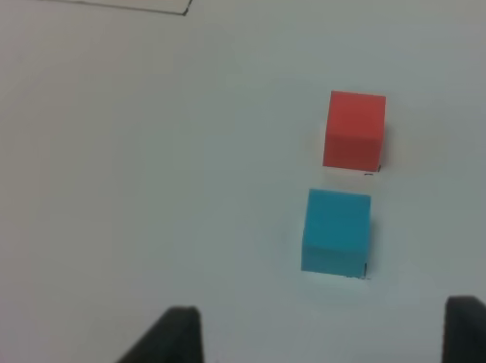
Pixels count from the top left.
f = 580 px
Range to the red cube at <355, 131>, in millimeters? ~410 mm
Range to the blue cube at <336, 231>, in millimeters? ~368 mm
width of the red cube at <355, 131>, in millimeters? ~41 mm
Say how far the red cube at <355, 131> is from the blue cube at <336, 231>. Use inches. ~3.2 in
